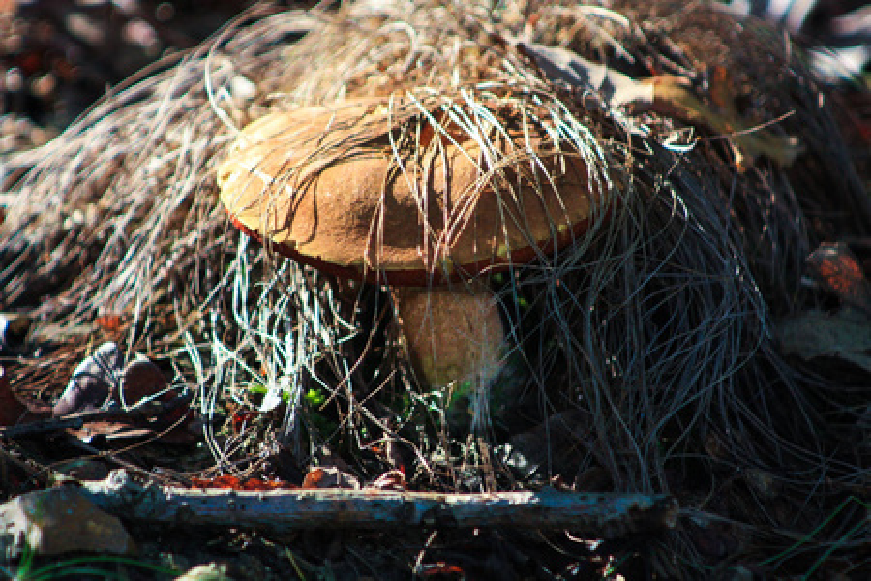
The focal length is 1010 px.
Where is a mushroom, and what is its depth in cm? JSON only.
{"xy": [413, 212], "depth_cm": 29.3}
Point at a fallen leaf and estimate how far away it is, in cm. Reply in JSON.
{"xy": [91, 382], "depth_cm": 33.4}
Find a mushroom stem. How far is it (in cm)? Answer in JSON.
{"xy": [451, 332], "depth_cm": 32.5}
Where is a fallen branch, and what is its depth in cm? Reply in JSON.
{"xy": [386, 506], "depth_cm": 27.0}
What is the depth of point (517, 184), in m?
0.30
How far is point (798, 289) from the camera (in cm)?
36.6
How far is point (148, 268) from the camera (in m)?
0.38
